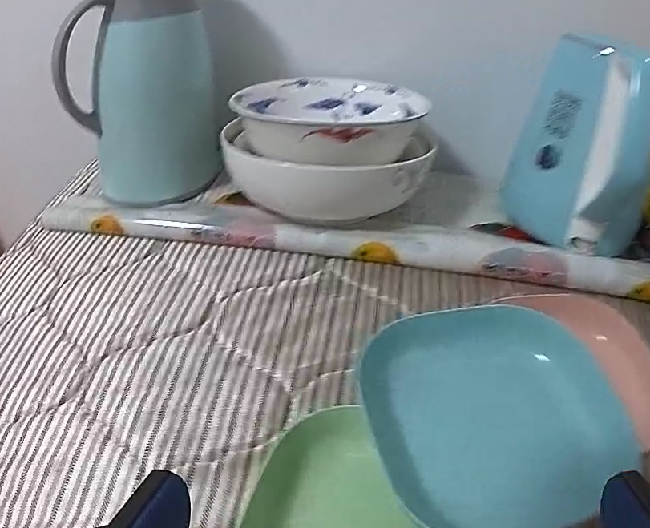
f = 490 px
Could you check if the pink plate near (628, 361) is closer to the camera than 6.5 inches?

No

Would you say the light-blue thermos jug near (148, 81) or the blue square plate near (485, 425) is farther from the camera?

Ranking the light-blue thermos jug near (148, 81) and the blue square plate near (485, 425) by depth, the farther comes out as the light-blue thermos jug.

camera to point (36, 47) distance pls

The distance between the lens and point (36, 47) is 20.4 inches.

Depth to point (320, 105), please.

The distance from the camera to point (320, 105) comes out to 19.9 inches.

